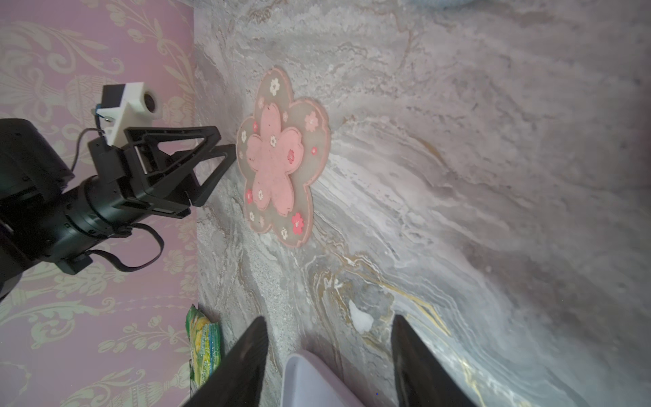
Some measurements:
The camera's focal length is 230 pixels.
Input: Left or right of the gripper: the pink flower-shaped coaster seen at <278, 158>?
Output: left
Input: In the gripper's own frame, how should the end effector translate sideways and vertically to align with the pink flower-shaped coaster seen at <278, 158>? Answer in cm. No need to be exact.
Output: 4 cm to the left, 2 cm up
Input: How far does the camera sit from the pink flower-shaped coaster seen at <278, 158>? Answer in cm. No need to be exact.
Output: 22 cm
